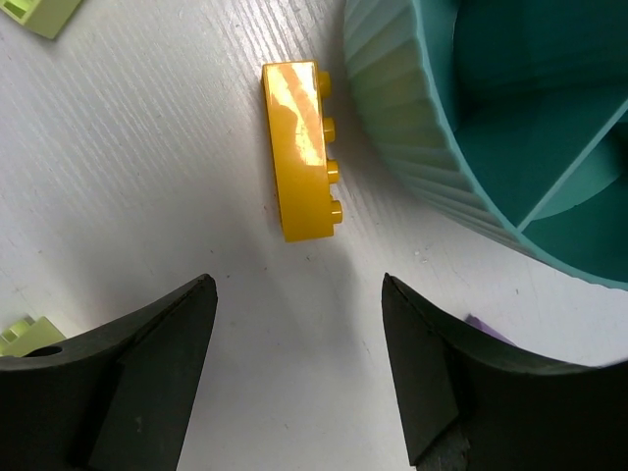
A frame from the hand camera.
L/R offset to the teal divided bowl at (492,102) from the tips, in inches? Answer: Right by 2.7 in
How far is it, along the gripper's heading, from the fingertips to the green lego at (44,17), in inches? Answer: 2.4 in
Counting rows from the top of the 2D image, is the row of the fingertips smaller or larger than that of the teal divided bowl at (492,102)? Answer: Larger
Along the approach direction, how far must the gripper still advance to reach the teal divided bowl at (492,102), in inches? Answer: 1.6 in
